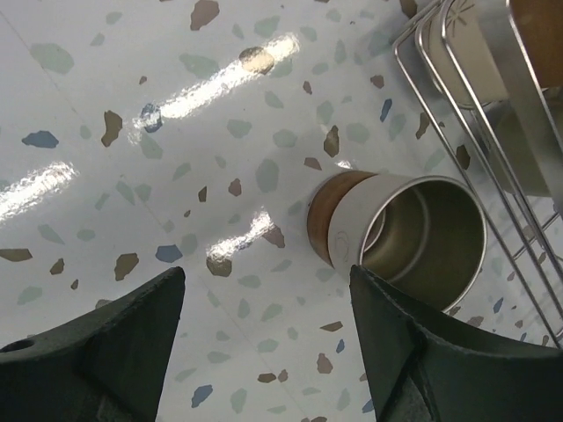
> Estimate depth: the spot at pixel x=498, y=251.
A. 0.30 m B. 0.17 m
A. 0.30 m
> What distance separates the spot at pixel x=26, y=97 from the spot at pixel x=244, y=409?
A. 0.24 m B. 0.50 m C. 0.06 m D. 0.12 m
A. 0.24 m
> Could you check if the spot at pixel x=244, y=409 is closer to the camera than 0.6 m?
A. Yes B. No
A. Yes
> I'm wondering how far the spot at pixel x=512, y=63 is from the spot at pixel x=498, y=251.
A. 0.22 m B. 0.71 m C. 0.39 m
A. 0.22 m
> What distance separates the spot at pixel x=87, y=304 from the spot at pixel x=285, y=21?
A. 0.10 m B. 0.21 m C. 0.04 m
B. 0.21 m
> Looking at this photo, what's the depth of the spot at pixel x=87, y=304?
A. 0.38 m B. 0.20 m
B. 0.20 m
> Compute the depth of the spot at pixel x=285, y=21 in camera coordinates.
A. 0.41 m B. 0.21 m
B. 0.21 m
